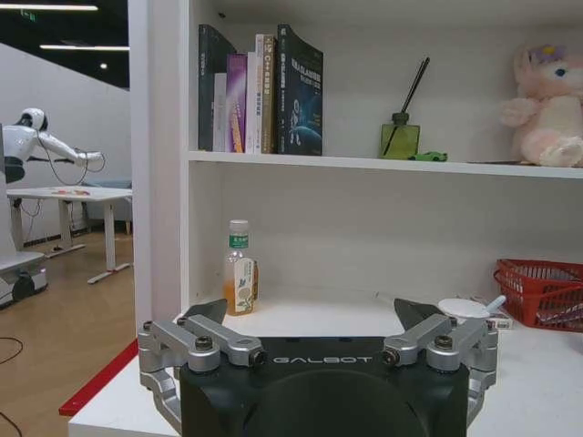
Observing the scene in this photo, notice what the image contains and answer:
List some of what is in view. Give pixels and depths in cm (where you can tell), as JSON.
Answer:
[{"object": "orange-labelled bottle", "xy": [239, 268], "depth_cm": 75.0}, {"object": "tiny green toy car", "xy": [428, 157]}]

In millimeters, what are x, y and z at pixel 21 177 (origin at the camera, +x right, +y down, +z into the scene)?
(-1949, -330, 2547)

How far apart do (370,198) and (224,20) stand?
56.2 centimetres

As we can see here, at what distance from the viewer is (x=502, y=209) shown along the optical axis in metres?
0.89

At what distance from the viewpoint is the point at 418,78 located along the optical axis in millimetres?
846

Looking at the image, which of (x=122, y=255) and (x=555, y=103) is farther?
(x=122, y=255)

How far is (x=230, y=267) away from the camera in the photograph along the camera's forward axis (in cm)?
75.7

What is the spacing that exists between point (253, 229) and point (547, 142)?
0.68m

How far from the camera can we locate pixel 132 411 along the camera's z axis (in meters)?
0.46

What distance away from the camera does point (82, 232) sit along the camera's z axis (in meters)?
5.06

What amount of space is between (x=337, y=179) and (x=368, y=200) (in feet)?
0.32

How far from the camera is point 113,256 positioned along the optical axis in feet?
10.99

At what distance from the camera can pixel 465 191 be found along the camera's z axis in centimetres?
89.7

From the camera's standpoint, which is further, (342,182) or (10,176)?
(10,176)

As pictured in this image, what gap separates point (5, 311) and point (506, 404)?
119.45 inches

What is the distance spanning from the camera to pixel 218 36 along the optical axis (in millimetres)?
759

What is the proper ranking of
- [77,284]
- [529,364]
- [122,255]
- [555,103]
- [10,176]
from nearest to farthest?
[529,364] < [555,103] < [10,176] < [77,284] < [122,255]

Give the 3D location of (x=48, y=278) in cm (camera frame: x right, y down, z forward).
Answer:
(-218.3, 48.5, 317.4)
